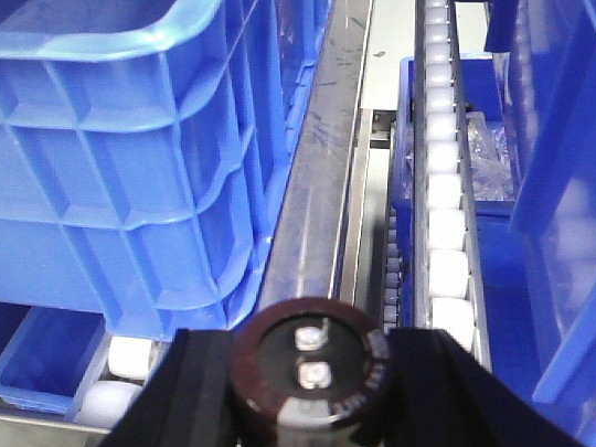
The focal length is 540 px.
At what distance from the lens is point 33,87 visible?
0.588 ft

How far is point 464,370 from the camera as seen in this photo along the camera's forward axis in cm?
9.3

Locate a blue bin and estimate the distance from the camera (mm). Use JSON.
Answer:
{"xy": [123, 138], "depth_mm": 192}

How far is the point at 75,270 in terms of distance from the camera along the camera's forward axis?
0.259m

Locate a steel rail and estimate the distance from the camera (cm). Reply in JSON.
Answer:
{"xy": [317, 182], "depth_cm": 33.9}

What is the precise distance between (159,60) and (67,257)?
122 millimetres

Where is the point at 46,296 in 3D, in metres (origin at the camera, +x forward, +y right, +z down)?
(0.283, -0.126, 0.037)

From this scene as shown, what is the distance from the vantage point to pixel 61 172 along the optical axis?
210 mm

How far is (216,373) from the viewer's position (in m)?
0.096

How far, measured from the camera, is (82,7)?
543 mm

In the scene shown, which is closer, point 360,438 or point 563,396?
point 360,438

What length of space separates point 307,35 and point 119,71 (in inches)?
11.26

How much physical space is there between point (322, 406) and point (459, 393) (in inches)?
0.88

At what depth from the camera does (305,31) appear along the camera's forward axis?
0.427m

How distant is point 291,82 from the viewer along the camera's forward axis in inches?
15.35

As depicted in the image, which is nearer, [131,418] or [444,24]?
[131,418]

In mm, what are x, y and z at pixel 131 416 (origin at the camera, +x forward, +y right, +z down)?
(85, -25, 29)

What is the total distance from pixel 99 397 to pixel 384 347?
0.220 metres

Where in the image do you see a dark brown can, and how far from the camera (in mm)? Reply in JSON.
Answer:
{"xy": [312, 370], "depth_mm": 94}

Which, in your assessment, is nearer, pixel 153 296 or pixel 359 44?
pixel 153 296
